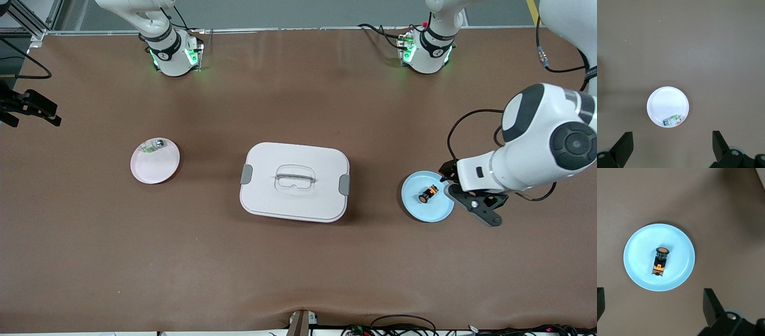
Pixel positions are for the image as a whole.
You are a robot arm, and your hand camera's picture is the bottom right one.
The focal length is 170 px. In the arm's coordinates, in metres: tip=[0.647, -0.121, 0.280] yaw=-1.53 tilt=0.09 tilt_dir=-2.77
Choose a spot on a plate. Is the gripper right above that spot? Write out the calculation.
Plate: at (637, 266)
Where the gripper would land: (657, 239)
Offset right in the image ≈ -0.056 m
Offset up in the image ≈ -0.075 m
Image right, in the arm's axes = (cos(yaw), sin(yaw)) = (cos(-1.53), sin(-1.53)) = (0.041, -0.999)
Image up, in the arm's axes = (-sin(yaw), cos(yaw)) = (0.999, 0.041)
Move = offset right · image right + offset up · image up = -0.056 · (0.041, -0.999) + (-0.075) · (0.999, 0.041) = (-0.077, 0.053) m
Target = tip + move = (0.647, -0.121) + (-0.077, 0.053) = (0.570, -0.068) m
Distance to move = √((-0.077)² + 0.053²) = 0.093 m
Lined up (within 0.02 m)? 0.093 ≥ 0.02, so no
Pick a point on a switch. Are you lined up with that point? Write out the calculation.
Switch: at (661, 260)
Where the gripper would land: (657, 239)
Offset right in the image ≈ 0.009 m
Offset up in the image ≈ -0.049 m
Image right, in the arm's axes = (cos(yaw), sin(yaw)) = (cos(-1.53), sin(-1.53)) = (0.041, -0.999)
Image up, in the arm's axes = (-sin(yaw), cos(yaw)) = (0.999, 0.041)
Move = offset right · image right + offset up · image up = 0.009 · (0.041, -0.999) + (-0.049) · (0.999, 0.041) = (-0.049, -0.011) m
Target = tip + move = (0.647, -0.121) + (-0.049, -0.011) = (0.598, -0.132) m
Distance to move = √((-0.049)² + (-0.011)²) = 0.050 m
Lined up (within 0.02 m)? 0.050 ≥ 0.02, so no
